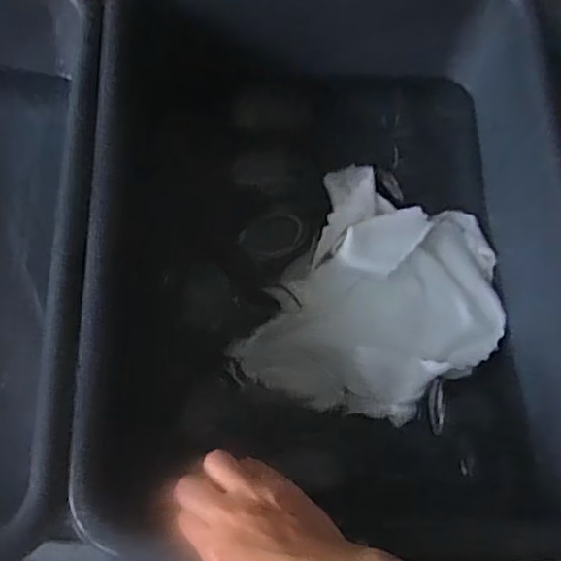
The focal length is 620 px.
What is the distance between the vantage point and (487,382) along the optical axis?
1.775 ft

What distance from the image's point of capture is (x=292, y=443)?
0.507 metres

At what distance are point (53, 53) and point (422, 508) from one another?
0.527m

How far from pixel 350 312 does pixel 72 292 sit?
24.8cm

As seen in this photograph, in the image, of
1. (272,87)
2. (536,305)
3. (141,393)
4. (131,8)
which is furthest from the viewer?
(272,87)

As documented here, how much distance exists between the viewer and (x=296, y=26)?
2.147 ft

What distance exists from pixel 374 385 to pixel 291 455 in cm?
9.6

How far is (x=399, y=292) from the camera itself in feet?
1.916

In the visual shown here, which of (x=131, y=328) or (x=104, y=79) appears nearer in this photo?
(x=131, y=328)

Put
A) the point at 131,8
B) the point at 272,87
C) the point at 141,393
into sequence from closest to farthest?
the point at 141,393 < the point at 131,8 < the point at 272,87

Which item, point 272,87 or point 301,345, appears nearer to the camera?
point 301,345

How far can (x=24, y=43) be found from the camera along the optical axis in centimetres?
62.0

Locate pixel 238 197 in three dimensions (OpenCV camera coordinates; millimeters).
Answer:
(-41, -73, 606)

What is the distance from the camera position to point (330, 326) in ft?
1.831

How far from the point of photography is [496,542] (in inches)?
17.31

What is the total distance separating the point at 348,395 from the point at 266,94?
1.049 feet

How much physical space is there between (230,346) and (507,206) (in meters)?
0.276

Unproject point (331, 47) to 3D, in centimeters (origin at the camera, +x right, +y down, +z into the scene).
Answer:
(4.7, -21.9, 66.5)

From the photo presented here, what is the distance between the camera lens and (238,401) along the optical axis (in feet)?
1.689

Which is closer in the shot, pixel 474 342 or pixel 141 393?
pixel 141 393

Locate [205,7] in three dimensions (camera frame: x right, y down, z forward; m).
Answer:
(-0.071, -0.240, 0.622)

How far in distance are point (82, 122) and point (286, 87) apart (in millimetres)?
235

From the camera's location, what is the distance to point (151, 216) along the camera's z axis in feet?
1.823
